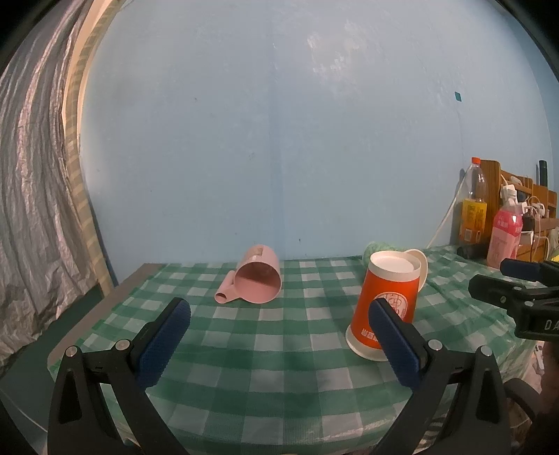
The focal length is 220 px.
Find the distance between the surface at (223, 282) and the surface at (279, 50).
Looks like 20.4 inches.
If I'm looking through this camera, how far away is the surface at (279, 50)?
Looks like 14.1 inches.
Guess how far the surface at (223, 282) is from the lens.
The surface at (223, 282) sits about 14.4 inches away.
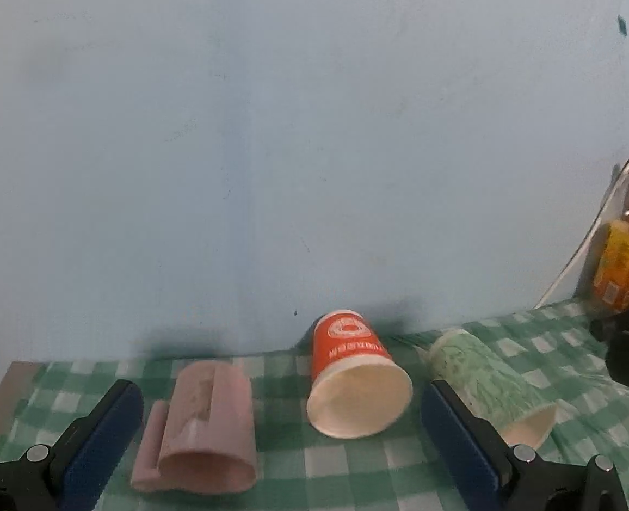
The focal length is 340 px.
Find the distance between the surface at (384, 111) and the surface at (408, 290).
Looks like 7.6 inches.
If I'm looking through this camera, how far away is the surface at (104, 52)?
Looks like 7.9 inches.
Guess how far the surface at (211, 475) is from the lens.
The surface at (211, 475) sits about 8.6 inches away.
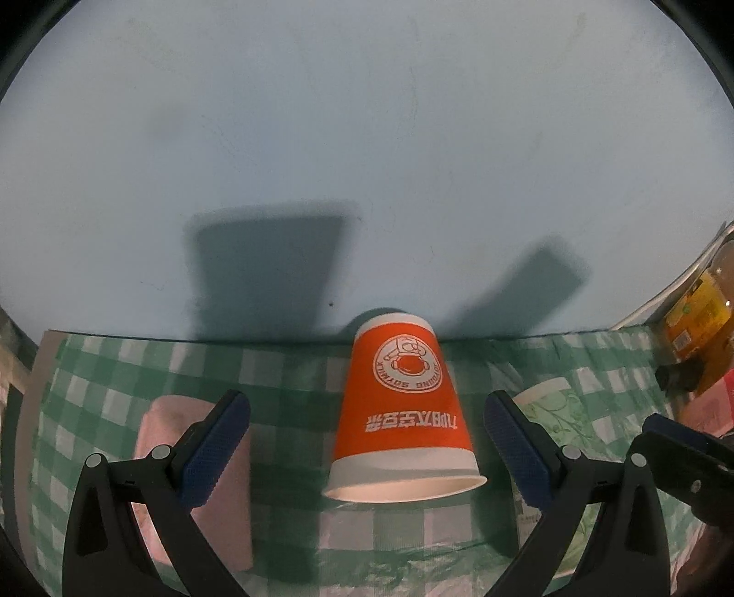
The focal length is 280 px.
Find the distance between the surface at (435, 287) and the surface at (416, 161).
Looks like 3.7 inches.
If I'm looking through this camera, how far away is the surface at (416, 161)?
Looks like 4.7 inches.
Guess how far the surface at (435, 287) is from the lens.
The surface at (435, 287) sits about 7.5 inches away.
